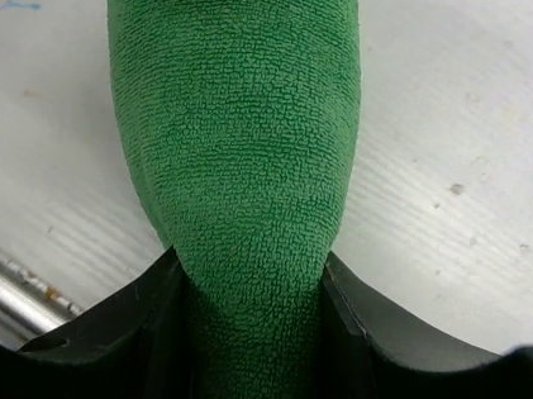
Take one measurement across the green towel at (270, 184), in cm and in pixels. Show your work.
Physical size ≈ 5.4 cm
Endpoints: (134, 184), (347, 184)
Apparent size = 347 - 134 = 213 px
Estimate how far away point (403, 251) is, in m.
0.18
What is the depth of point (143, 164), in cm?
12.2
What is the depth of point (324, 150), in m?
0.12
